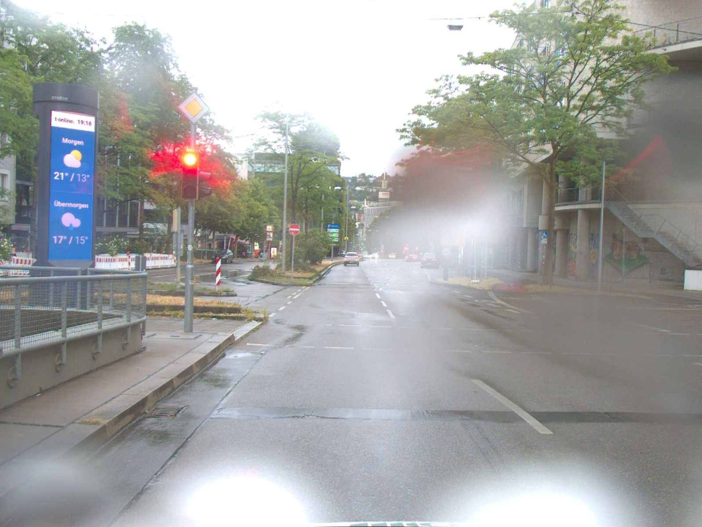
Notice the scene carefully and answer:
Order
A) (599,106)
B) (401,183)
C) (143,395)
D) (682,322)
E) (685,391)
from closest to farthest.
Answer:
1. (143,395)
2. (685,391)
3. (682,322)
4. (599,106)
5. (401,183)

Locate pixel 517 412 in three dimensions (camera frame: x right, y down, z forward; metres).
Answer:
(1.73, 1.47, 7.31)

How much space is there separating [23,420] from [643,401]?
638cm

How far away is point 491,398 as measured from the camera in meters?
8.09

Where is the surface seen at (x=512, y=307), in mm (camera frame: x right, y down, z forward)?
(5750, 1481, 25084)

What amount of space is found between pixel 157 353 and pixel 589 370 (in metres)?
6.23

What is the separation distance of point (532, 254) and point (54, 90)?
55726 mm

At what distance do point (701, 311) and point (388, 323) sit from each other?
13.2m

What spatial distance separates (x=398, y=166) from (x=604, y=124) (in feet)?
47.4

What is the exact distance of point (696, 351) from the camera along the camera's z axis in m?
12.9

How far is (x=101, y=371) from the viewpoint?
8420mm

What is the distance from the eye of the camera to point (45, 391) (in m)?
7.15

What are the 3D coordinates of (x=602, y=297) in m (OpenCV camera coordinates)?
(11.32, 1.45, 31.60)

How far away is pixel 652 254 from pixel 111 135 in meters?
40.3

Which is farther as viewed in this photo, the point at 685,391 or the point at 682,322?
the point at 682,322

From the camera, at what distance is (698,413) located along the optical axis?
24.4 feet

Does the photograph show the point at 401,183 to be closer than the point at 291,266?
Yes

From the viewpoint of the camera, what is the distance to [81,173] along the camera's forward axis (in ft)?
55.4

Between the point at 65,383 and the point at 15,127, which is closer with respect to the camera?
the point at 65,383

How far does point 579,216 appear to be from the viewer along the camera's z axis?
1810 inches

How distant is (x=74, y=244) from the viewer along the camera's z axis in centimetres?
1683

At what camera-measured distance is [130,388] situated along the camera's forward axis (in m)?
7.54

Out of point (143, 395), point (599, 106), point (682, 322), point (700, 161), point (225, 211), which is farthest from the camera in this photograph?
point (225, 211)
